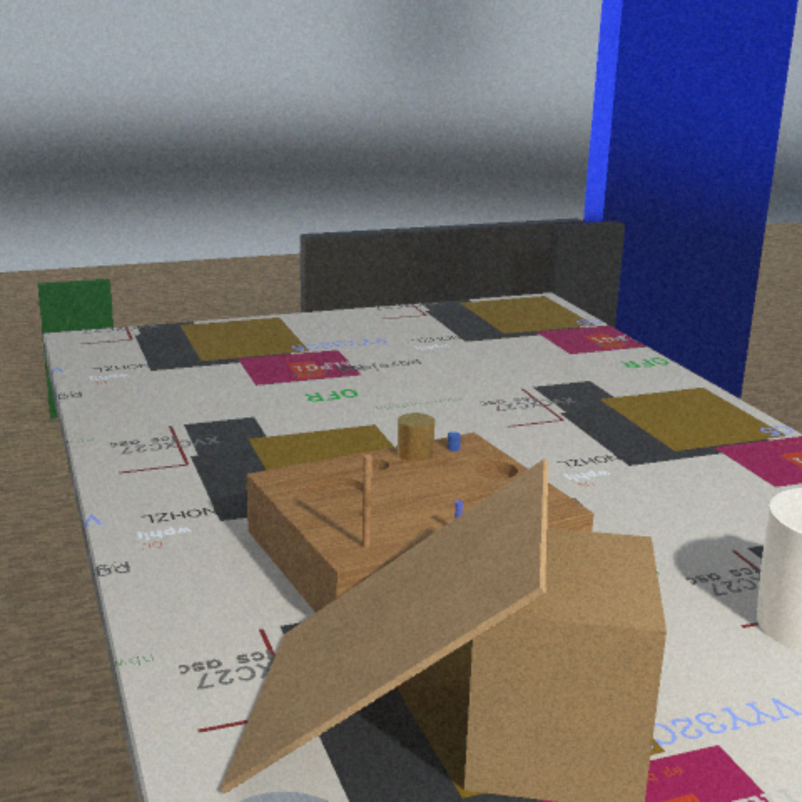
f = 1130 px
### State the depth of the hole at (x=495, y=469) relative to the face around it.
11 mm

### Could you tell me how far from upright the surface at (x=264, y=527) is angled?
0°

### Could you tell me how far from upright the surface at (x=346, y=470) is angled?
88°

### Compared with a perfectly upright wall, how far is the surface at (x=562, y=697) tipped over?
0°

